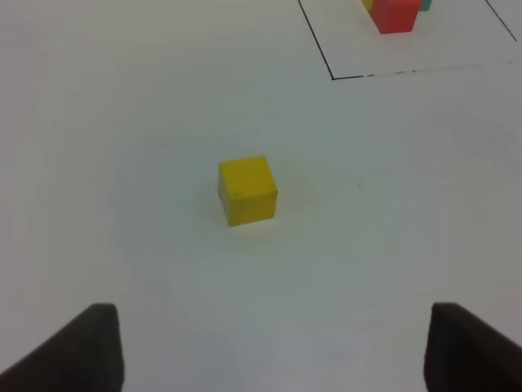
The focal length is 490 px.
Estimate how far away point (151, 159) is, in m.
0.459
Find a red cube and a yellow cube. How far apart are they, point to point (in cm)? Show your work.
Red cube: pixel (392, 15), depth ≈ 58.9 cm
Yellow cube: pixel (247, 183), depth ≈ 39.6 cm
Difference across the image ≈ 26.0 cm
Depth difference = 58.9 - 39.6 = 19.3 cm
Total distance = sqrt(difference across the image^2 + depth difference^2) = sqrt(26.0^2 + 19.3^2) = 32.4 cm
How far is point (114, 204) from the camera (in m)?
0.426
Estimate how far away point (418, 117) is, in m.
0.513
